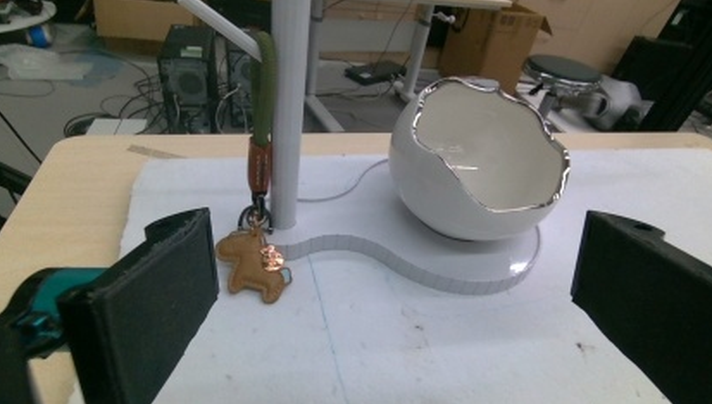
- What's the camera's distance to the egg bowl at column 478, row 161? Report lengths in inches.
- 13.3 inches
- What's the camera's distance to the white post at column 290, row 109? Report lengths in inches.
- 8.9 inches
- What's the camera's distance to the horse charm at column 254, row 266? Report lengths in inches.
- 10.0 inches
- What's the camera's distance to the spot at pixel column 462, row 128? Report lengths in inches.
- 12.8 inches
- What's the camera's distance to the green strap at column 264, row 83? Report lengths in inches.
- 8.3 inches
